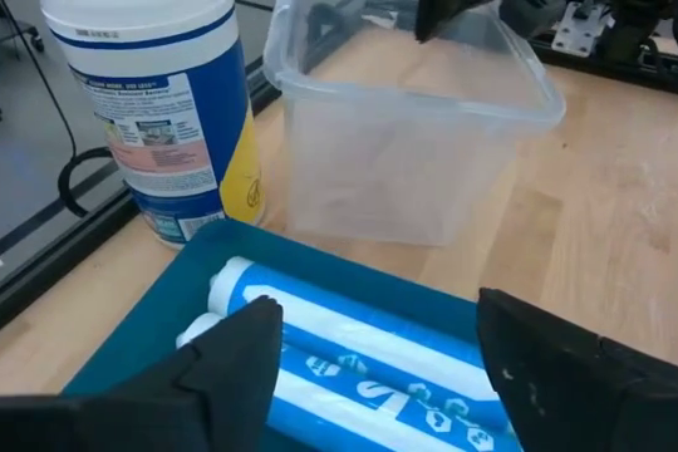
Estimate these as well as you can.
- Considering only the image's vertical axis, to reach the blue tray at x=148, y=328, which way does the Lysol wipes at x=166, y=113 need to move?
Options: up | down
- down
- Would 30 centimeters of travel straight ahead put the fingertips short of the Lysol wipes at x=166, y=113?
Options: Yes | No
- No
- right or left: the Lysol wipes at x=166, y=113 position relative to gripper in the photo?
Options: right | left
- left
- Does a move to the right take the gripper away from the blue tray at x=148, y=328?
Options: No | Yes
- Yes
